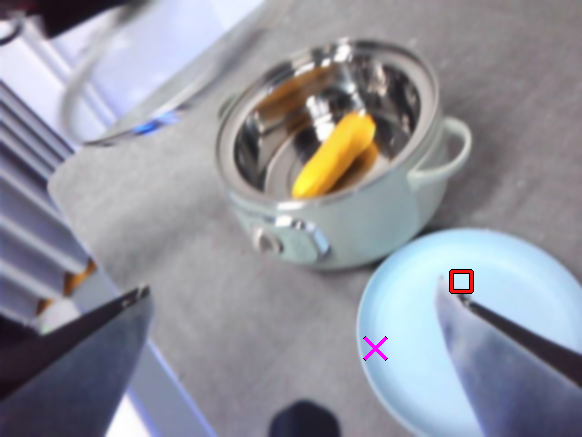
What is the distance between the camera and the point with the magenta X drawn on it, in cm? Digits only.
39.7
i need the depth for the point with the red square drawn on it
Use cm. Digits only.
41.0
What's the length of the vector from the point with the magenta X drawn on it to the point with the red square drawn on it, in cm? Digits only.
10.9
